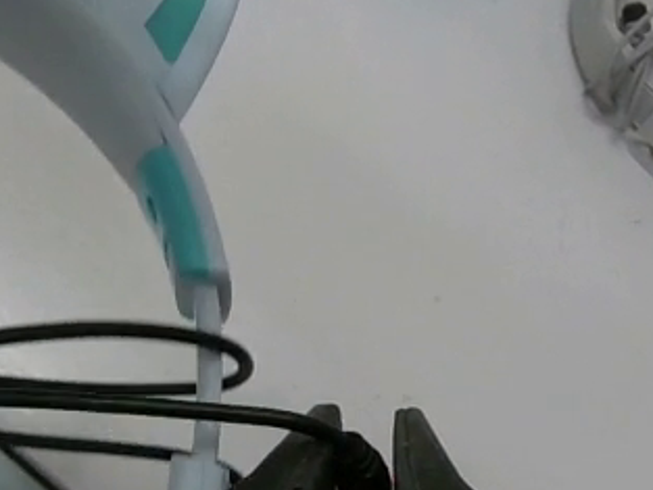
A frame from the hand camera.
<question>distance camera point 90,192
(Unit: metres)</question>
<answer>About 0.398 metres from the camera.</answer>
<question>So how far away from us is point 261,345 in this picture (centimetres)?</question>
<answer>39.6 centimetres or so.</answer>
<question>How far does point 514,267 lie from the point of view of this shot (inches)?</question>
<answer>Maybe 18.2 inches.</answer>
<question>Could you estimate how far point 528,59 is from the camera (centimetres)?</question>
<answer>Roughly 52.8 centimetres.</answer>
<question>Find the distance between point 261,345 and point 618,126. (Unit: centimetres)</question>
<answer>Just about 28.8 centimetres.</answer>
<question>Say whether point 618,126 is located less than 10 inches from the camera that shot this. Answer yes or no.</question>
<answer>No.</answer>
